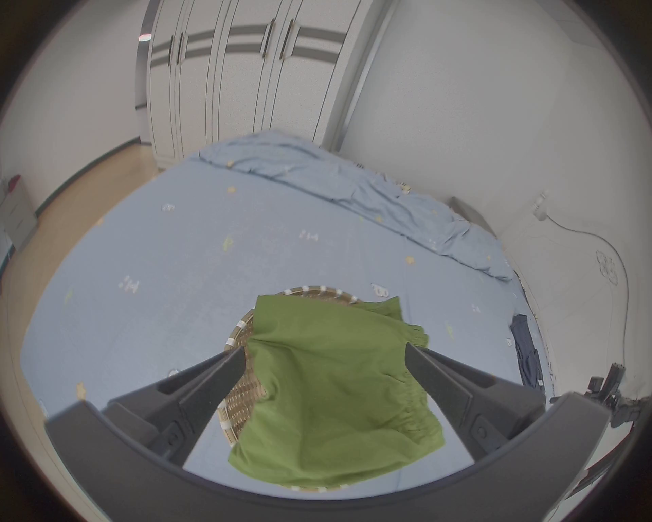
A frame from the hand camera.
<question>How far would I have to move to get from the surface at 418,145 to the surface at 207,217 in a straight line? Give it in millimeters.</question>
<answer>around 1562 mm</answer>
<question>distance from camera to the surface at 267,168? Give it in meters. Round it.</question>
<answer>around 0.58 m</answer>
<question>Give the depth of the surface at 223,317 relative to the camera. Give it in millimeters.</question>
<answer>around 272 mm</answer>
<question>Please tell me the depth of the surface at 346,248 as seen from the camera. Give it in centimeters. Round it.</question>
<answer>around 47 cm</answer>
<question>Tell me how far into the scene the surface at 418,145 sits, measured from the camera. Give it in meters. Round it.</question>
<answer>around 1.18 m</answer>
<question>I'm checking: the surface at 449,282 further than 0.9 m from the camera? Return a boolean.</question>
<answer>false</answer>
